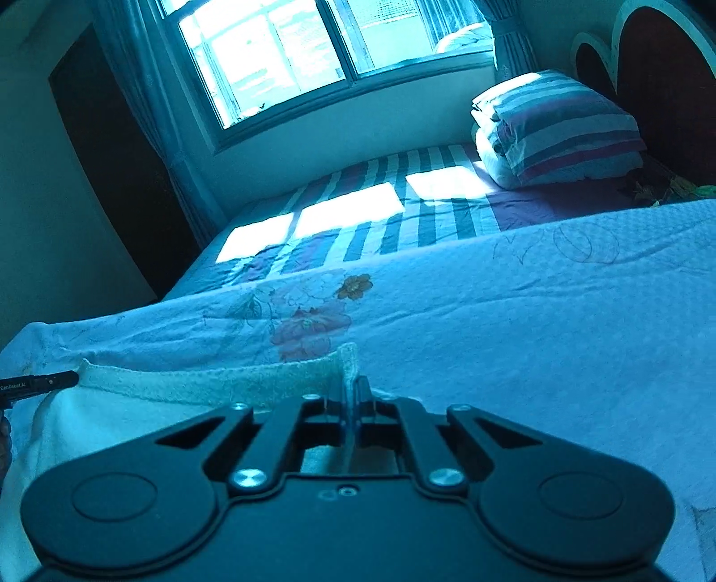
Input: Now determine: the floral cover at (536,313) or point (114,322), which is farther from the camera?
Output: Point (114,322)
Input: Now determine: point (323,514) or point (328,184), which is farther from the camera?
Output: Point (328,184)
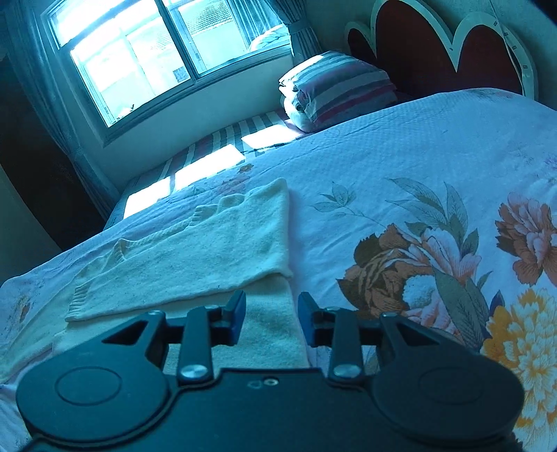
Input: Now determine: the cream knitted sweater at (209,250) or the red scalloped headboard at (435,52), which is farther from the camera?
Output: The red scalloped headboard
Input: Now determine: point (313,204) or point (305,87), which is farther from the camera?
Output: Point (305,87)
